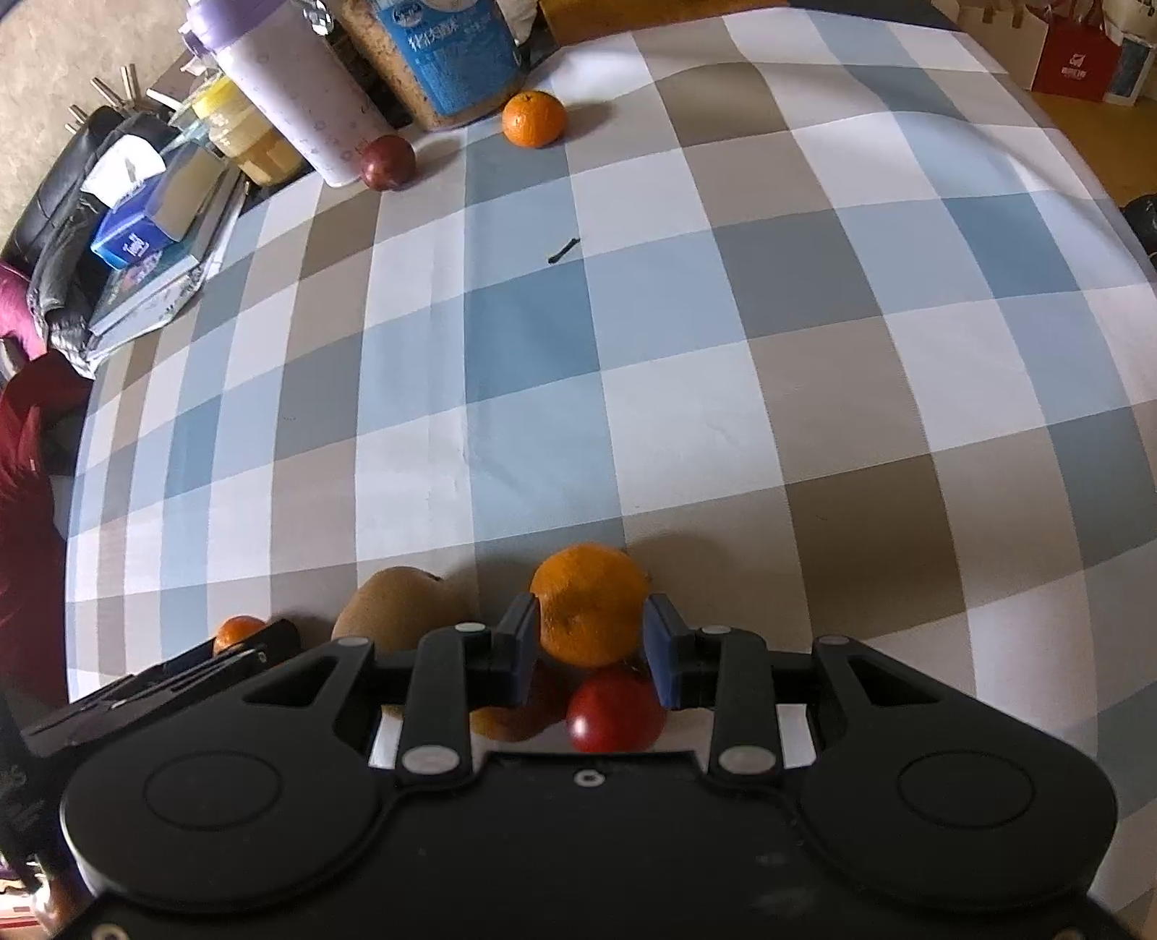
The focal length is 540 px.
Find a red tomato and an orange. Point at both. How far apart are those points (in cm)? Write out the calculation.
Red tomato: at (612, 713), depth ≈ 16.5 cm
Orange: at (588, 588), depth ≈ 17.2 cm
Gap in the image plane ≈ 4.2 cm
Depth gap = 17.2 - 16.5 = 0.7 cm
Straight-line distance = √(gap in the image plane² + depth gap²) = √(4.2² + 0.7²) = 4.3 cm
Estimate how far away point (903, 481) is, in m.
0.187
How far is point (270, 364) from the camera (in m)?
0.297
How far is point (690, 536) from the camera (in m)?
0.205
